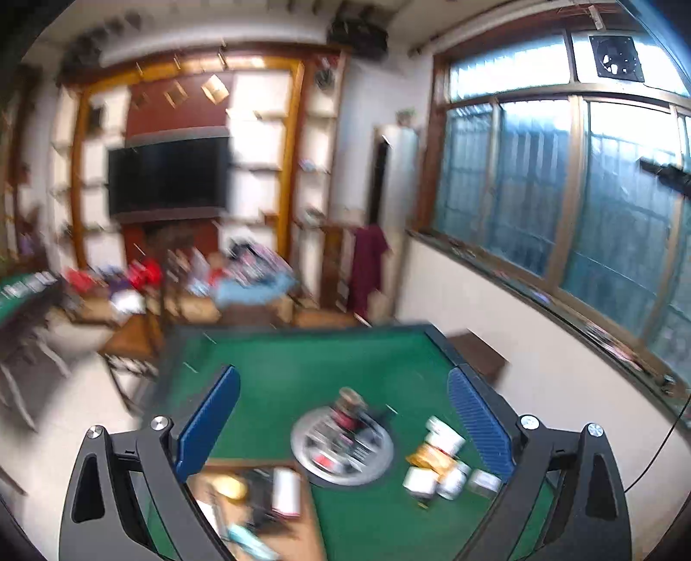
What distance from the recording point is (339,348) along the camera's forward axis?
2.510 feet

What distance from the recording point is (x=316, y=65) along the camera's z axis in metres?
1.620

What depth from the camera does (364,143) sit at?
6.622ft

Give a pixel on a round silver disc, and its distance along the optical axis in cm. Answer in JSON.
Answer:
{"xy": [341, 449], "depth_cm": 44.9}

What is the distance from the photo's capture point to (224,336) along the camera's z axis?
0.736 m

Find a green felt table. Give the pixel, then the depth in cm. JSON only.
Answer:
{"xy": [311, 371], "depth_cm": 65.6}

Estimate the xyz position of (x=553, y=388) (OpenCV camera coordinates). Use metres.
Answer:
(0.983, 0.461, 0.903)

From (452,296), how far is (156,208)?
2.414 m

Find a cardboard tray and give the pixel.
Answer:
(311,535)

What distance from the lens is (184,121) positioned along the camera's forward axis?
1.573 m

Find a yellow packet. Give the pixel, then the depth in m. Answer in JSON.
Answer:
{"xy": [436, 462], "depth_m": 0.400}

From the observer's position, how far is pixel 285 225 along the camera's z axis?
7.022ft

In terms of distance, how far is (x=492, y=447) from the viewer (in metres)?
0.071

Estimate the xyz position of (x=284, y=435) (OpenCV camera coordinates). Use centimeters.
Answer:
(-11.9, 28.8, 46.5)

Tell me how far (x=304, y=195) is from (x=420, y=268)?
3.745 feet

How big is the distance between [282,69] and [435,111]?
4.367 feet

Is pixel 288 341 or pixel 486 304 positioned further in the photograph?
pixel 486 304

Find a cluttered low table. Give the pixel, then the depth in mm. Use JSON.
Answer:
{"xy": [242, 281], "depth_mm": 1898}

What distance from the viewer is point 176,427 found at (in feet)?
0.217

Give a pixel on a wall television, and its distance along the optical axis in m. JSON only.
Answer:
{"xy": [169, 177], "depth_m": 1.656}

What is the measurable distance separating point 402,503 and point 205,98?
102.95 inches

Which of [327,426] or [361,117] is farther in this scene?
[361,117]

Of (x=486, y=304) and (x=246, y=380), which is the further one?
(x=486, y=304)
